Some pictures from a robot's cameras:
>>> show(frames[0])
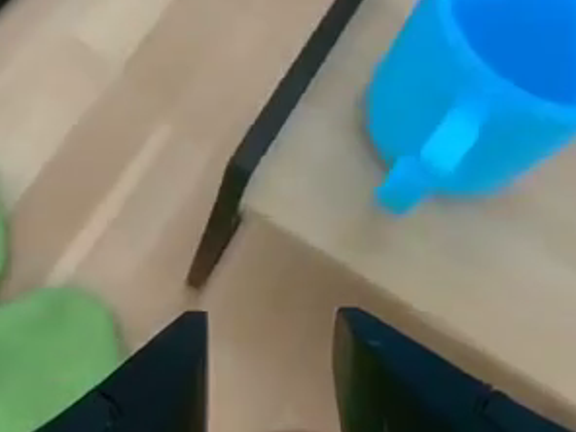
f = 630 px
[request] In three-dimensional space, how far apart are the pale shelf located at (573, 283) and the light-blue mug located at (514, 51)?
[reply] 0.115 meters.
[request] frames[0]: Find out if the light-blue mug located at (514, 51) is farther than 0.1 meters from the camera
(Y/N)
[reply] Y.
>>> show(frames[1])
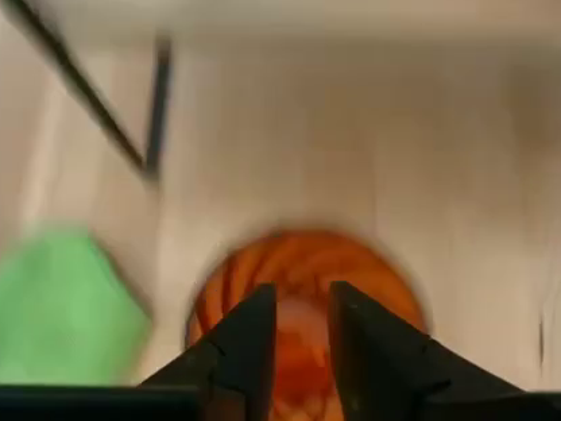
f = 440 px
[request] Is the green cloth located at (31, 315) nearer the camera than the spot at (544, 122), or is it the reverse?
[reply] The green cloth located at (31, 315).
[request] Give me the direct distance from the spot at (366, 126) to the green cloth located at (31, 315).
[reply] 0.256 meters.
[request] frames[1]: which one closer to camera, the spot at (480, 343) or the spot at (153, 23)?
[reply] The spot at (480, 343).
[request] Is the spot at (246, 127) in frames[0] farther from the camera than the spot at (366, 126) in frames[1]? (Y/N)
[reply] Y.
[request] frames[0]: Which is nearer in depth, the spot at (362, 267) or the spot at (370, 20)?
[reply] The spot at (362, 267).
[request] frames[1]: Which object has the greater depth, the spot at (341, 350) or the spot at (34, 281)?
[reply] The spot at (34, 281).
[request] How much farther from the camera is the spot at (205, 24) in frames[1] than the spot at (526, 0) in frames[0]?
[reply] 0.060 meters.
